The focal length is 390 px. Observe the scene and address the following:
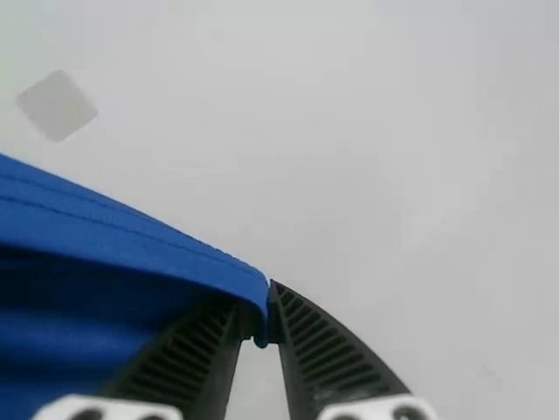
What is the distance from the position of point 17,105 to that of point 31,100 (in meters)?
0.015

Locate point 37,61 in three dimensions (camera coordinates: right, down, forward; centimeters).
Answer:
(-26.6, -15.7, 41.7)

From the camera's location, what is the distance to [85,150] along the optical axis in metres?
0.432

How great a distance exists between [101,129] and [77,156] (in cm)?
4.0

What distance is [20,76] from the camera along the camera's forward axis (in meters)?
0.415

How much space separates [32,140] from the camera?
1.430ft

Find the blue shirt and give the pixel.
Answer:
[105, 289]

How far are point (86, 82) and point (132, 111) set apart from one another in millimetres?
61

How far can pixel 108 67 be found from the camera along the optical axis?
16.86 inches

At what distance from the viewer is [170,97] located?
418mm

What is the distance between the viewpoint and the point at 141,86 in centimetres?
42.5

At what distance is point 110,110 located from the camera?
0.429m

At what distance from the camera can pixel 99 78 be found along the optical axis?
0.430 meters

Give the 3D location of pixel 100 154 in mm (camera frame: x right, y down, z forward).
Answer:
(-204, -61, 431)
